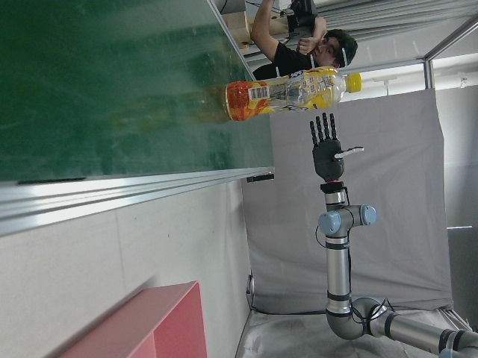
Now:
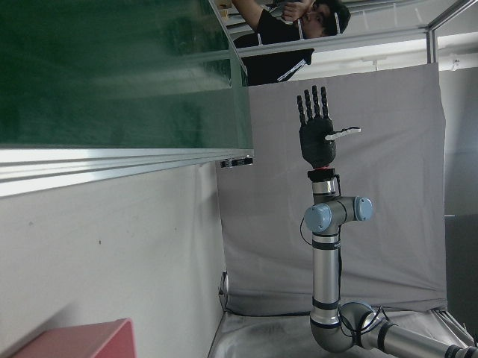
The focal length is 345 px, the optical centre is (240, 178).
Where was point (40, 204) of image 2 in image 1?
[139, 207]
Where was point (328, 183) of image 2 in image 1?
[338, 194]
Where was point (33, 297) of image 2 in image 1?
[137, 266]
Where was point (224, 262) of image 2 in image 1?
[249, 266]
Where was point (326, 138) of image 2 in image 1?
[335, 156]
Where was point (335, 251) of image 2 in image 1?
[345, 251]
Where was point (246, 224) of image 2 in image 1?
[268, 232]
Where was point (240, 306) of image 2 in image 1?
[265, 306]
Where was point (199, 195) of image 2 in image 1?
[229, 206]
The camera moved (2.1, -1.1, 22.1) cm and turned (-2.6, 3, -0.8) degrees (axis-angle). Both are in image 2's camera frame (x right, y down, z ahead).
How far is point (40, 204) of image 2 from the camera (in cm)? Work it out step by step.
Match in image 1: (139, 207)
Lens distortion: small
Corrected for the turn = (139, 207) rotated by (2.6, -3, 0.8) degrees = (119, 190)
Parallax in x = 119 - 40 = 79 px
Pixels from centre = 119 - 240 = -121 px
Depth = (focal length * move right - pixels from centre * move ahead) / parallax = (345 * 2.1 - (-121) * 22.1) / 79 = (724.5 - (-2674.1)) / 79 = 3398.6 / 79 = 43.0 cm
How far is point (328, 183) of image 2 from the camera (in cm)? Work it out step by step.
Match in image 1: (338, 194)
Lens distortion: small
Corrected for the turn = (338, 194) rotated by (2.6, -3, 0.8) degrees = (319, 179)
Parallax in x = 319 - 328 = -9 px, too small to triangulate
Depth ≈ 105.4 cm
